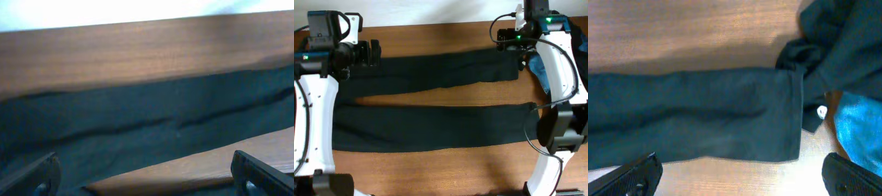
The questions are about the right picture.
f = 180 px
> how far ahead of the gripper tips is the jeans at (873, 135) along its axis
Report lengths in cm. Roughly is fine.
11cm
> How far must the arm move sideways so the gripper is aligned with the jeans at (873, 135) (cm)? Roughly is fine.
16cm right
